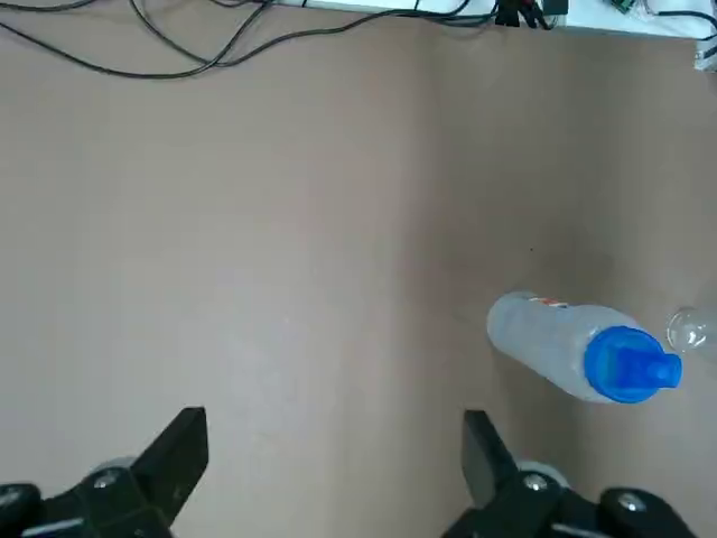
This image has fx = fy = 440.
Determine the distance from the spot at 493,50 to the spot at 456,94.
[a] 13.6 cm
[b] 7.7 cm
b
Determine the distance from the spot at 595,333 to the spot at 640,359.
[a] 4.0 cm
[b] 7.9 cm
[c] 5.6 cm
a
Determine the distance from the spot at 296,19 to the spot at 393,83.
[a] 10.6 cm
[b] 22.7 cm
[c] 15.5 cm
c
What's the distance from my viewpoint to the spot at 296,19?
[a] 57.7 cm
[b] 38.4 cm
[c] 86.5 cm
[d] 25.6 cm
a
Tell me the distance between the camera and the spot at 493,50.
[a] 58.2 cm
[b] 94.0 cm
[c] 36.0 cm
a
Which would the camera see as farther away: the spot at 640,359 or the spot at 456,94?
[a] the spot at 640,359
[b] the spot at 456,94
b
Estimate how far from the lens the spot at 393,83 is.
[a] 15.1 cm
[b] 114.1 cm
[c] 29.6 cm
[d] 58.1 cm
d
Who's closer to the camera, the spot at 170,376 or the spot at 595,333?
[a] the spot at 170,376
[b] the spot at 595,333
b
